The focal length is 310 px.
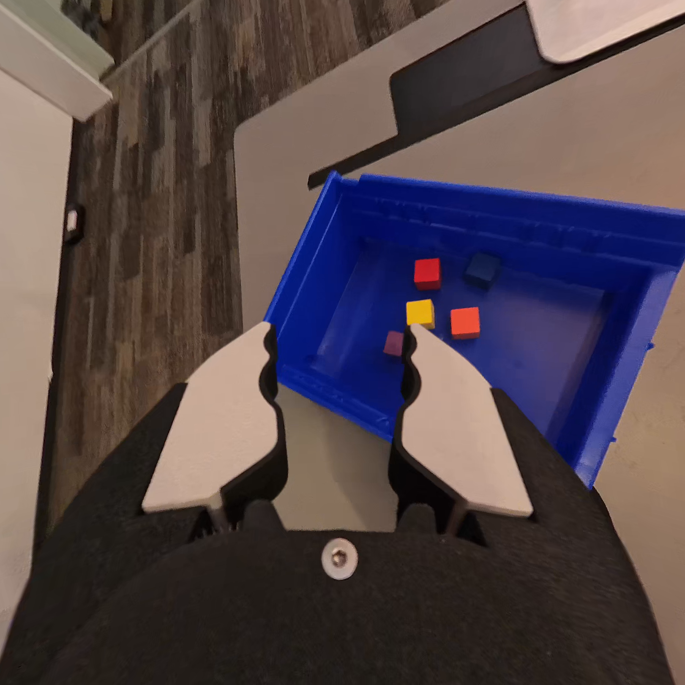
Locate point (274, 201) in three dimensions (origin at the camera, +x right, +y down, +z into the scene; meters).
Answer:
(-0.103, -0.216, 0.468)

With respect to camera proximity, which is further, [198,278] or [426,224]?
[198,278]

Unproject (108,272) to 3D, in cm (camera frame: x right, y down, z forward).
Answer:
(-149.9, -45.4, 197.3)

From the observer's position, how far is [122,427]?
5.475 feet

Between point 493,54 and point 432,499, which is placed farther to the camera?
point 493,54

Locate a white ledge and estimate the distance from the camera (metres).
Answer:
[38, 54], 2.024 metres

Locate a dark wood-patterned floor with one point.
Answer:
[168, 177]

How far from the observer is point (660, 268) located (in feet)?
0.75

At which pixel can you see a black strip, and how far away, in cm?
[452, 93], 37.4 cm

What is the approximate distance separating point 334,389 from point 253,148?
0.43 m

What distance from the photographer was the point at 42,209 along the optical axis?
2.13 m

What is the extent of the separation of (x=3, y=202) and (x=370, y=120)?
273.4 cm

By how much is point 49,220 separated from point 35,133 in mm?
644

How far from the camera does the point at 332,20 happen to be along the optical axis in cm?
147.1

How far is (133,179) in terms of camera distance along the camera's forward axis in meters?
2.02

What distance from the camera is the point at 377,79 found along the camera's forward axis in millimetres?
422

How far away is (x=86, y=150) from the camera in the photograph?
2.38 m

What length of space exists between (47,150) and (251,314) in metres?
2.99

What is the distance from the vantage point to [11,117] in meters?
2.07

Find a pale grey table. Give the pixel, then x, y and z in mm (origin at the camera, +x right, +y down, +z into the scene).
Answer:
[531,145], at (203, -211, 327)

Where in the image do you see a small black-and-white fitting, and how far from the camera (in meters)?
(72, 222), 2.156 meters

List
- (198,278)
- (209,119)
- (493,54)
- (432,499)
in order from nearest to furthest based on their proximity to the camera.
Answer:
(432,499) → (493,54) → (198,278) → (209,119)

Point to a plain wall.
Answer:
(14, 295)
